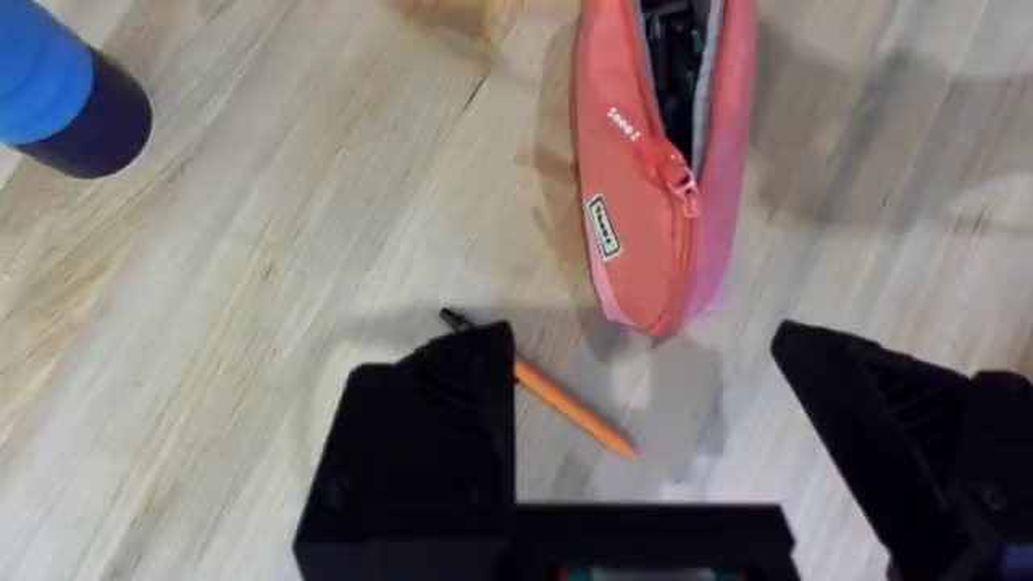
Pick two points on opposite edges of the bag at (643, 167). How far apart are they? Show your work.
Actual size ≈ 9.0 cm
Endpoints: (580, 167), (743, 167)
Size in pixels = 743 − 580 = 163 px
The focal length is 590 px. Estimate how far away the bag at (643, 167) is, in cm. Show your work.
Depth = focal length × actual size ÷ size in pixels = 590 × 9.0 ÷ 163 = 32.6 cm
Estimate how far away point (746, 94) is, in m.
0.32
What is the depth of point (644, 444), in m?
0.36
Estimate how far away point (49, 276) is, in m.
0.37
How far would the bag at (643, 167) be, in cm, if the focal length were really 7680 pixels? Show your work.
Depth = focal length × actual size ÷ size in pixels = 7680 × 9.0 ÷ 163 = 424.0 cm
